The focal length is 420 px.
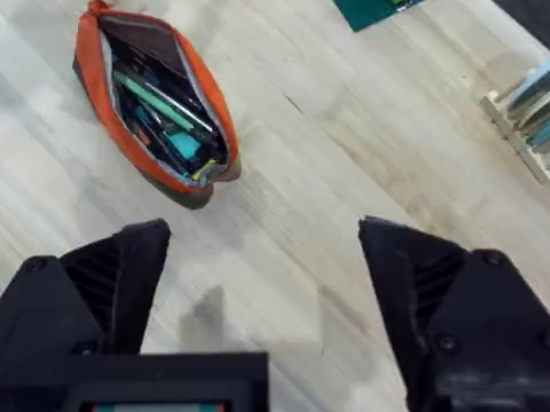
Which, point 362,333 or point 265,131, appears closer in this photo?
point 362,333

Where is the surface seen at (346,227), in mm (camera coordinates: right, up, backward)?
(81, -24, -477)

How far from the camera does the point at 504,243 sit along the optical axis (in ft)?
1.63

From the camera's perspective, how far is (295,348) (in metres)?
0.44

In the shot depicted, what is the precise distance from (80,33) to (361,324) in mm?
427

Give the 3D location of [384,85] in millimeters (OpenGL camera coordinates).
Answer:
(136, 151, -525)

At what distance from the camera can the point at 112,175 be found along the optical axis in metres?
0.46

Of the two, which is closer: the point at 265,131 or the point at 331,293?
the point at 331,293

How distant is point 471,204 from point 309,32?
289mm

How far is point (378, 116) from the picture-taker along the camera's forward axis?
0.52 m

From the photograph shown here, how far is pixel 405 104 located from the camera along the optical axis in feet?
1.71

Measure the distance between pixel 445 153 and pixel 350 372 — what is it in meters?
0.28

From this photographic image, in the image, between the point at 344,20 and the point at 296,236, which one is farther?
the point at 344,20

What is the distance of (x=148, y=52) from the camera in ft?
1.40

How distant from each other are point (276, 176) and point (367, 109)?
0.14m

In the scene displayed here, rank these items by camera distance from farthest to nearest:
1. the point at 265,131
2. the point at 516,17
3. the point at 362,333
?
the point at 516,17 → the point at 265,131 → the point at 362,333

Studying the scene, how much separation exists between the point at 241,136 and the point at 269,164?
1.84 inches

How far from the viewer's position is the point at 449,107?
529 millimetres

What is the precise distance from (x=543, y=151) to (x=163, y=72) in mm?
450

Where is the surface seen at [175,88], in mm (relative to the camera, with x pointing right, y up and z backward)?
(-106, 126, -444)

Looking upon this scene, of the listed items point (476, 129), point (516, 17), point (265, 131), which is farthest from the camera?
point (516, 17)

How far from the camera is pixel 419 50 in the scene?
54.3 centimetres

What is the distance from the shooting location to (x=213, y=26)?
515 mm
